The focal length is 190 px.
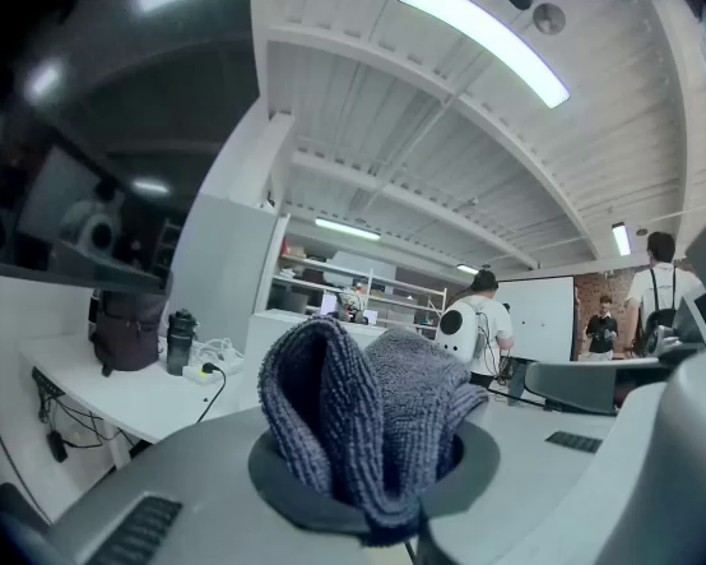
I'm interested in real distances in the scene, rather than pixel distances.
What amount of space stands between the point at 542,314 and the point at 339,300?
229.8cm

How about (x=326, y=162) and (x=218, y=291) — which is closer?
(x=218, y=291)

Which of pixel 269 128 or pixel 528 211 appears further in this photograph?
pixel 528 211

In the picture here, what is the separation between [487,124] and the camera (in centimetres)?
113.4

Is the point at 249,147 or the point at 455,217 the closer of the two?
the point at 249,147

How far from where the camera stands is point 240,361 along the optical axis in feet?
2.206

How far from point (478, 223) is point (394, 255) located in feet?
6.656

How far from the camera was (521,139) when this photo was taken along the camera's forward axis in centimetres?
126.1

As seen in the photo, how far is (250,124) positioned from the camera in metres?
1.260

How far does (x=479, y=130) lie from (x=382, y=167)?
4.159ft

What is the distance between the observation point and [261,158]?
1556mm

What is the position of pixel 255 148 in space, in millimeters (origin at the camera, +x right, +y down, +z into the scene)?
(-945, -1266, 1542)

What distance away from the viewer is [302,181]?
2954mm

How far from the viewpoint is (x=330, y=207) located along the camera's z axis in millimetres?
3656

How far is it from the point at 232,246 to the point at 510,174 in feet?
9.521

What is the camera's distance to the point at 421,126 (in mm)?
1558

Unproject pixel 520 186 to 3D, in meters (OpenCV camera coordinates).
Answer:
(2.180, -1.300, 1.855)
